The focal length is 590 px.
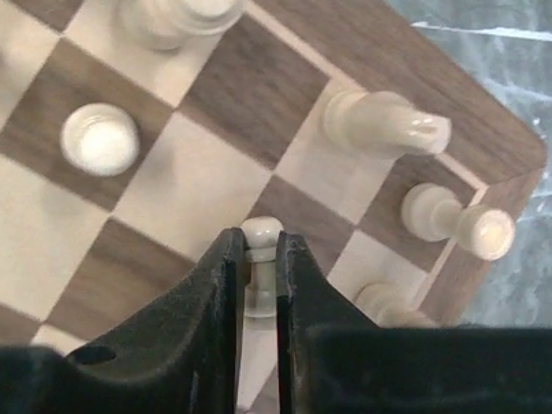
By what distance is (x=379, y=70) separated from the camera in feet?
0.53

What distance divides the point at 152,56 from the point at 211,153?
0.091 feet

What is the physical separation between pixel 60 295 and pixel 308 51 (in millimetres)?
87

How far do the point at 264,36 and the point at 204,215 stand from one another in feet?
0.16

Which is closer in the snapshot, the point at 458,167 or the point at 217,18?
the point at 217,18

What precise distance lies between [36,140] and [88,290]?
3.8 cm

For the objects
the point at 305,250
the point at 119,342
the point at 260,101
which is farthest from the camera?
the point at 260,101

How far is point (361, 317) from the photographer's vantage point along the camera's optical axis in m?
0.09

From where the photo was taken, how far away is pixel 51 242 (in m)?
0.14

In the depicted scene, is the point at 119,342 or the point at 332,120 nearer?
the point at 119,342

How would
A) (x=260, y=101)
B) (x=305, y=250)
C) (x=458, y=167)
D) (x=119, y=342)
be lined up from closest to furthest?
(x=119, y=342) → (x=305, y=250) → (x=260, y=101) → (x=458, y=167)

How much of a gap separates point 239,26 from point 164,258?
6.1cm

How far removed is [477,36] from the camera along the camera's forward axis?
201 mm

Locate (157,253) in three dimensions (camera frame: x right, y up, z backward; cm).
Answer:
(-3.0, -1.1, -15.0)

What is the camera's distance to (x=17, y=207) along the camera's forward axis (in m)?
0.14

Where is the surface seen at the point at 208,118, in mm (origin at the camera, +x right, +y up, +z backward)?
(-17, 22, -148)

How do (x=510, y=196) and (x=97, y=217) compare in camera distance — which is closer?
(x=97, y=217)

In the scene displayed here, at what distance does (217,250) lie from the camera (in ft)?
0.44

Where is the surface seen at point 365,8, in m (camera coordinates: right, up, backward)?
(0.024, 0.054, -0.157)

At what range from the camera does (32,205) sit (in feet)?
0.45

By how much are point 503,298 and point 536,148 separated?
0.225ft

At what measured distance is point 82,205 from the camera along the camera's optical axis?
0.14 metres

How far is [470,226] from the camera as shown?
148 millimetres
